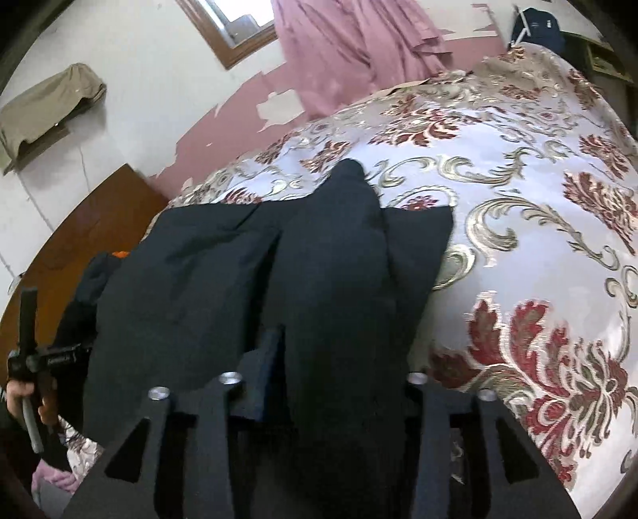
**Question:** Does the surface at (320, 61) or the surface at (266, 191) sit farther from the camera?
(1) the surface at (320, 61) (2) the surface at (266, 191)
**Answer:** (1)

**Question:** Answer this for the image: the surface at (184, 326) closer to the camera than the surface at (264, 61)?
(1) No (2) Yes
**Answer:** (2)

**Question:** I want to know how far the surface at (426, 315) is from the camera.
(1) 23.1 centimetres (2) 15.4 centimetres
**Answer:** (2)

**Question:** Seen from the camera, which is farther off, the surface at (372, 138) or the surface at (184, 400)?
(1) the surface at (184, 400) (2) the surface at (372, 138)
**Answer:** (2)

